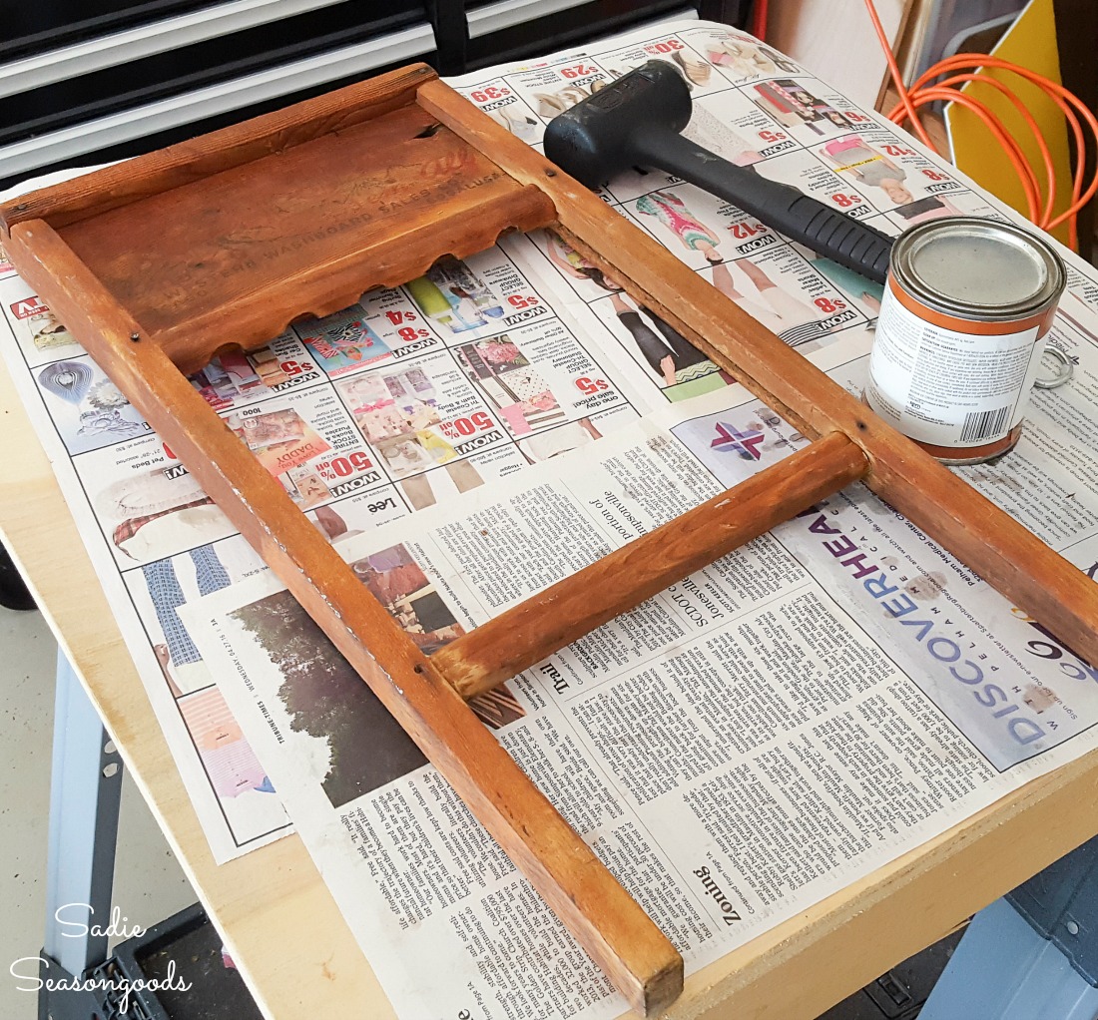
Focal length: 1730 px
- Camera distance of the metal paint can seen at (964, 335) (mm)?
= 851
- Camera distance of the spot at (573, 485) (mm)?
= 915
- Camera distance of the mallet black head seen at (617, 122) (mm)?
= 1068
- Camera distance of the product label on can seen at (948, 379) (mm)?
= 874
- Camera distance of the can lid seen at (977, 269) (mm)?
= 875
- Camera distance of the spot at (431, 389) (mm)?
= 969
